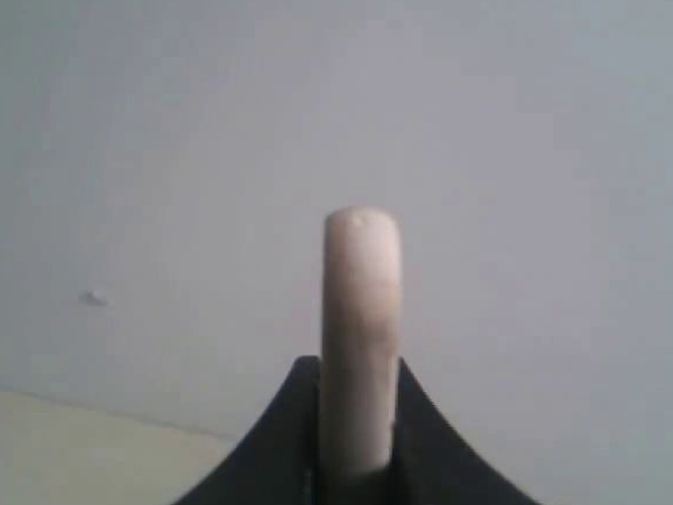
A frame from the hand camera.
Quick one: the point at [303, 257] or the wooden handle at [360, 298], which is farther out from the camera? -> That's the point at [303, 257].
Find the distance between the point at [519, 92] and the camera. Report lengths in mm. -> It's about 408 millimetres away.
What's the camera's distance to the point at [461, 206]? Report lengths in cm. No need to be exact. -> 44 centimetres or so.
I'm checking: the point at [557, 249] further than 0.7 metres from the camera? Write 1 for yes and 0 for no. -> 0
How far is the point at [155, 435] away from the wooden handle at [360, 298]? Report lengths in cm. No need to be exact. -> Approximately 52 centimetres.
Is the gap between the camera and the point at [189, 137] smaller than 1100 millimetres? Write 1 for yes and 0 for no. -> 1
